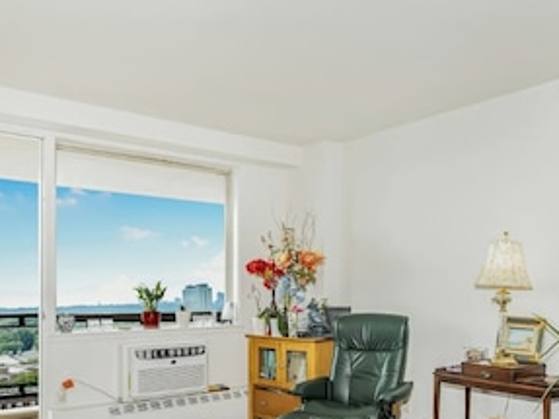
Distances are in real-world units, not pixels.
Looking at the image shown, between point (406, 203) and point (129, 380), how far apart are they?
8.91ft

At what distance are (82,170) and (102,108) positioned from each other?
0.75 m

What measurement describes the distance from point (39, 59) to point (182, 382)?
2698mm

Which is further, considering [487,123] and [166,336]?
[166,336]

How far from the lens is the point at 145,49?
3.62m

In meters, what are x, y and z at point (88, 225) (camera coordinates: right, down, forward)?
(-1.62, 0.17, 5.29)

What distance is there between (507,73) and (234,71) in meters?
1.74

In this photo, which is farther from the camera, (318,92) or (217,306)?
(217,306)

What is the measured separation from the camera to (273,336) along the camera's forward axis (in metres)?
4.94

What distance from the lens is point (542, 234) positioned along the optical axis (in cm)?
367

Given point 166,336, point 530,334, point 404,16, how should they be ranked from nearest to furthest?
point 404,16 → point 530,334 → point 166,336

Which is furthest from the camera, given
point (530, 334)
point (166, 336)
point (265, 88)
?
point (166, 336)

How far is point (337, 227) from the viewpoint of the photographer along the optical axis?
543 centimetres

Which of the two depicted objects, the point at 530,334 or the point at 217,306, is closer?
the point at 530,334

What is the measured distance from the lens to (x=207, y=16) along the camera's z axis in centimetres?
315

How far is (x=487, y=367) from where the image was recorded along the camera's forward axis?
3.37 metres

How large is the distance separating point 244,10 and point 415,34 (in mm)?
915

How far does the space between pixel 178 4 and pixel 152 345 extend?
2.93 meters

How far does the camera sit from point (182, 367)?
4.99 meters

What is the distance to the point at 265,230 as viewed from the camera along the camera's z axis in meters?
5.75

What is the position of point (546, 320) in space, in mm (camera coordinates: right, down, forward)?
(1758, 727, 3525)

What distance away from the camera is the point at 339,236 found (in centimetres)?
542

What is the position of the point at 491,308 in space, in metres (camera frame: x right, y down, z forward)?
(1.53, 0.71, 3.92)
